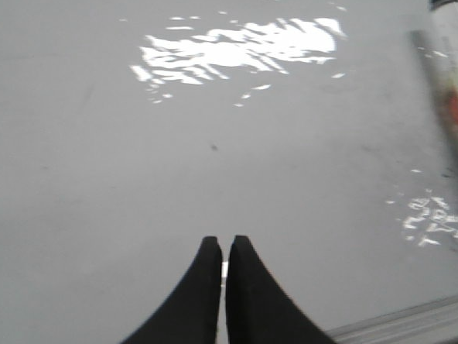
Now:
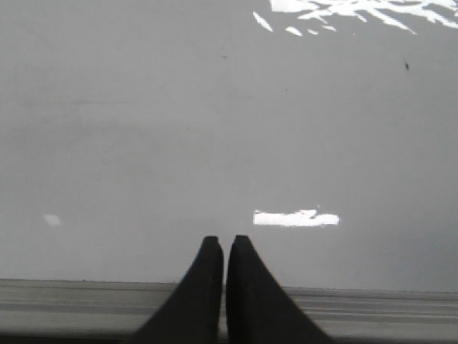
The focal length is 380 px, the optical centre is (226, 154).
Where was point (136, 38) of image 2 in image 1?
out of view
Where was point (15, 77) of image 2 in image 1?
out of view
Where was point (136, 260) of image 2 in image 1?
out of view
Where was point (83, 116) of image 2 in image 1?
out of view
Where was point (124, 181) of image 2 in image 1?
out of view
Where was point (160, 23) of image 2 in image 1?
out of view
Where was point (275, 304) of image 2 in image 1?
on the gripper
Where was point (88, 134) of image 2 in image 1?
out of view
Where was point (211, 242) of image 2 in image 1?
on the gripper
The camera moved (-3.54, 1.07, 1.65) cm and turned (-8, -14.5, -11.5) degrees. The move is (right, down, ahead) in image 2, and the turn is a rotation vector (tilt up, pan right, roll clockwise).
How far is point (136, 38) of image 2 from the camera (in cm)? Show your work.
Match in image 1: out of view, so can't triangulate
Estimated depth: about 17.7 cm
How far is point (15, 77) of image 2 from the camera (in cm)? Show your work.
Match in image 1: out of view, so can't triangulate
Estimated depth: about 17.5 cm
